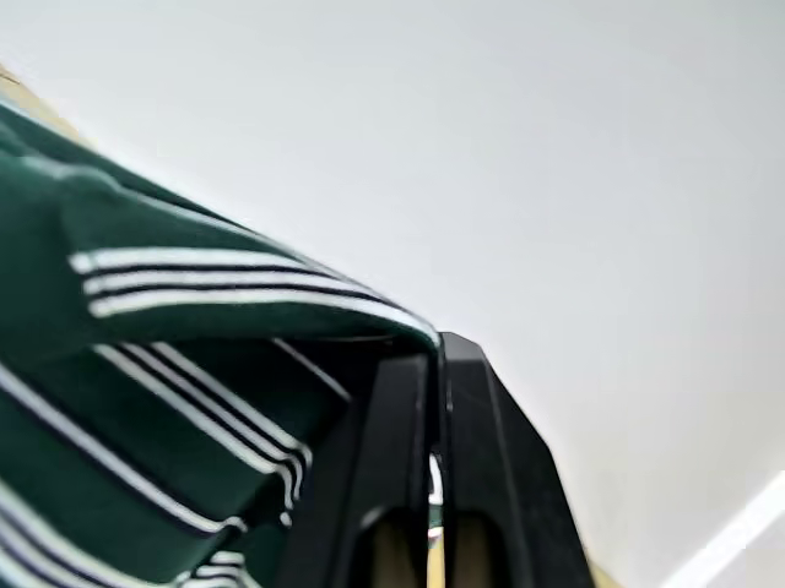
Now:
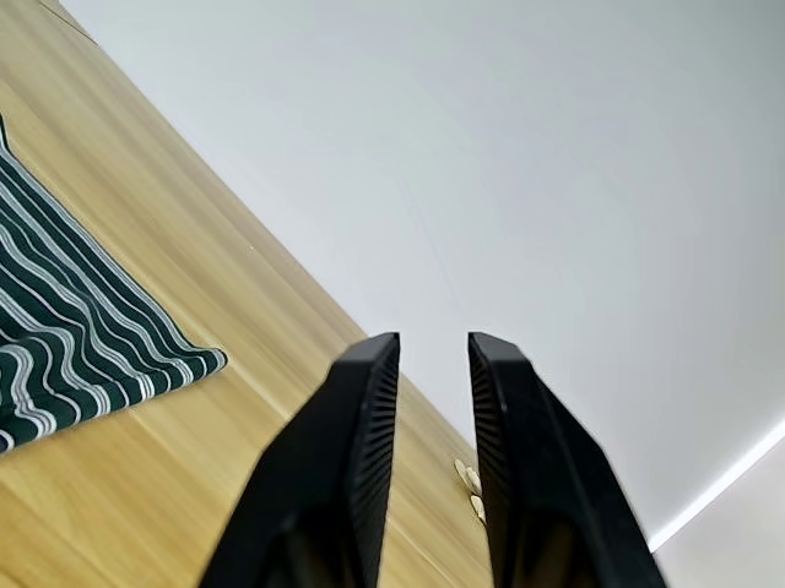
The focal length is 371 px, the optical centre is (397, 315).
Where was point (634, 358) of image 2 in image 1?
[730, 424]
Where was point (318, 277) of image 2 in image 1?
hidden
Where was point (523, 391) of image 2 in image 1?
on the gripper
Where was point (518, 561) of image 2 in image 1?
on the gripper
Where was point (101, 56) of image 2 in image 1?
hidden
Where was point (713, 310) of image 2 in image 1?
out of view
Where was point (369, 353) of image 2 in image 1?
on the gripper
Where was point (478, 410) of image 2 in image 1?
on the gripper
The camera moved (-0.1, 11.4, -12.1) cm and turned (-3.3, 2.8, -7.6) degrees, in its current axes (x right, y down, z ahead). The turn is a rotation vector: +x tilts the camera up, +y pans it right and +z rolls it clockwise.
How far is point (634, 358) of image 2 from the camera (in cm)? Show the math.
Match in image 1: (730, 424)
Lens distortion: small
With the camera's turn undone = (730, 424) rotated by (3.3, -2.8, 7.6) degrees = (679, 437)
Shift in y = 437 - 358 = 79 px
Pixels from centre = 437 - 315 = 122 px
Depth = (focal length × move down - pixels from centre × move ahead) / shift = (371 × 11.4 - 122 × (-12.1)) / 79 = (4229.4 - (-1476.2)) / 79 = 5705.6 / 79 = 72.2 cm
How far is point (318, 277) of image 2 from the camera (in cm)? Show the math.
Match in image 1: hidden, so can't triangulate
Depth ≈ 67.7 cm
